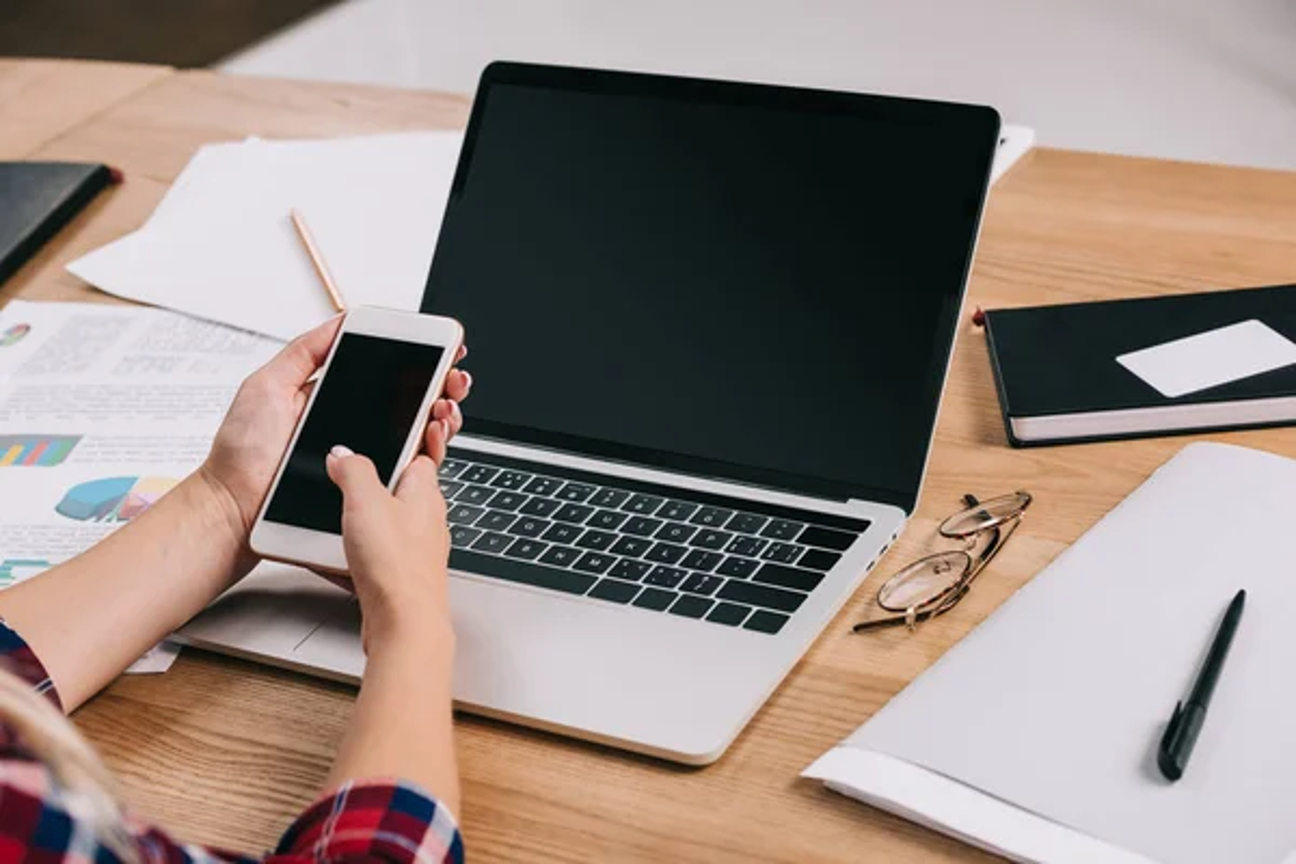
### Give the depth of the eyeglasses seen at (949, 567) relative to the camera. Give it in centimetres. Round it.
106 cm

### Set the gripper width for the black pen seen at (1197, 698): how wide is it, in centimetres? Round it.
1 cm

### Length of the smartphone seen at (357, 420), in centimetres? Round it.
14 cm

